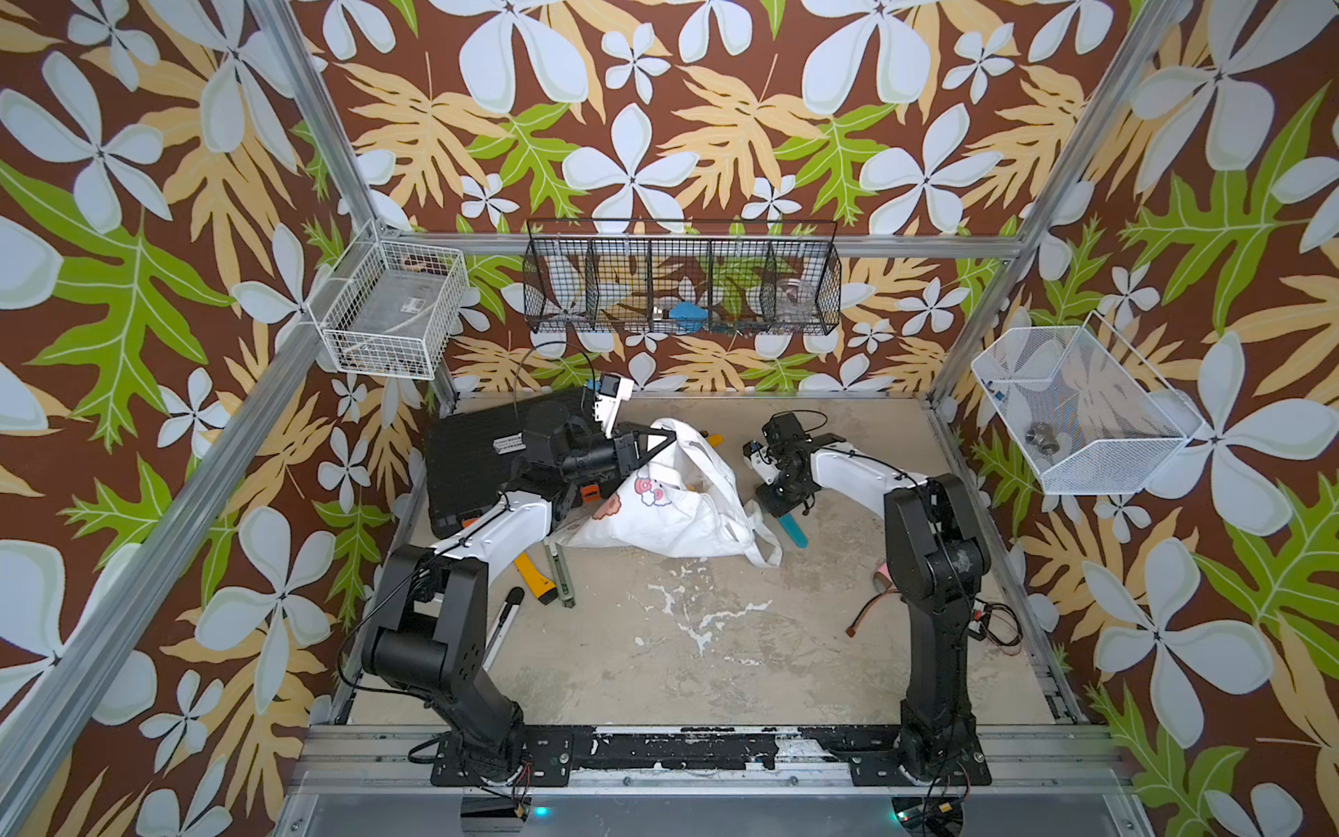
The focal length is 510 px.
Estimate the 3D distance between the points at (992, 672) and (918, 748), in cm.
27.7
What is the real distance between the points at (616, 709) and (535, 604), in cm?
22.6
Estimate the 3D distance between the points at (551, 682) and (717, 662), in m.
0.275
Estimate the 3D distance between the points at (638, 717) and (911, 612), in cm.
44.7
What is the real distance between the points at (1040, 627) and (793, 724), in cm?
51.9
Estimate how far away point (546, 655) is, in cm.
87.1
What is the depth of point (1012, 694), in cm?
82.2
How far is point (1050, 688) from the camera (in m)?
0.847
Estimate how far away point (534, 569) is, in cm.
94.0
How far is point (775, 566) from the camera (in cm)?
94.4
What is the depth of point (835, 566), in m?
0.958
